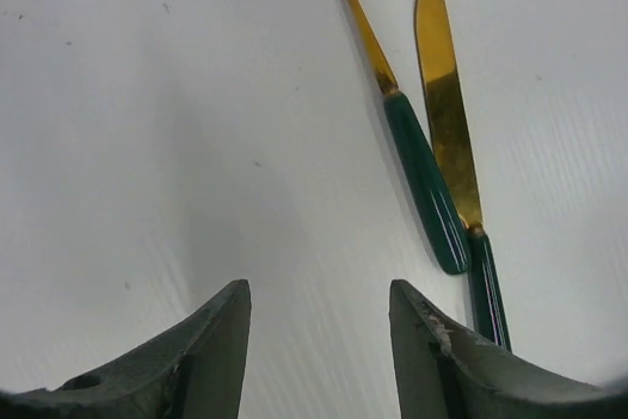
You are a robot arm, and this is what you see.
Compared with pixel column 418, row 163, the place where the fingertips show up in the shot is lower.
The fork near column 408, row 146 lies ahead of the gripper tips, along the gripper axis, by 7.1 cm.
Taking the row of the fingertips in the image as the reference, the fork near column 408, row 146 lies above it.
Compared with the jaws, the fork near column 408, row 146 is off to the right.
